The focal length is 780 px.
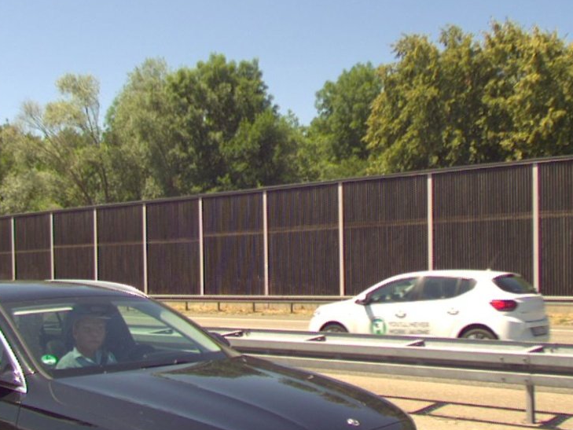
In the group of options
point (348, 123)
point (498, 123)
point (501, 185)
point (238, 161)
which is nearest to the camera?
point (501, 185)

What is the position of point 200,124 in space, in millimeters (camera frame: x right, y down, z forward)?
(-5948, -5963, 53763)

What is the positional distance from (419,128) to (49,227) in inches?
930

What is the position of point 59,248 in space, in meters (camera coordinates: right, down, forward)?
(-13.09, 1.89, 44.22)

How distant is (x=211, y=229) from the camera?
37.2m

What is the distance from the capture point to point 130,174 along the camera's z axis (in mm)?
58928

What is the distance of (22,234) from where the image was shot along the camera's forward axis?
4638cm

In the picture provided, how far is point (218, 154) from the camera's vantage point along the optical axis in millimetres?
57187

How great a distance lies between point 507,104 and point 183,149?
94.2 ft

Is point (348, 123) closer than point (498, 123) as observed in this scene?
No

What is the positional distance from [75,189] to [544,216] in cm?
4220

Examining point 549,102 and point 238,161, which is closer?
point 549,102

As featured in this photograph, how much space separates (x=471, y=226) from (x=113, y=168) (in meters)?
38.6

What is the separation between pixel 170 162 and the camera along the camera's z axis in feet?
180

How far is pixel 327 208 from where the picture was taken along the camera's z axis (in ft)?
109

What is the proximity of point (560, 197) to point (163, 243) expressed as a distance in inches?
767

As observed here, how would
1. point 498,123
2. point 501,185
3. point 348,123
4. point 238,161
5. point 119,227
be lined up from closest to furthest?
1. point 501,185
2. point 498,123
3. point 119,227
4. point 238,161
5. point 348,123

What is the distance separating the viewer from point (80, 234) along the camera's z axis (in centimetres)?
4303

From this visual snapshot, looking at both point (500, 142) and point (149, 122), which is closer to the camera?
point (500, 142)

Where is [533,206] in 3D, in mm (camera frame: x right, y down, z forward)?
(8463, -248, 27928)

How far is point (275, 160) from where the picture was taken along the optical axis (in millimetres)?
53044

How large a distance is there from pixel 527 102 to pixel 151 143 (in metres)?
30.8

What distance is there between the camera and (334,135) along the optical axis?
207 feet
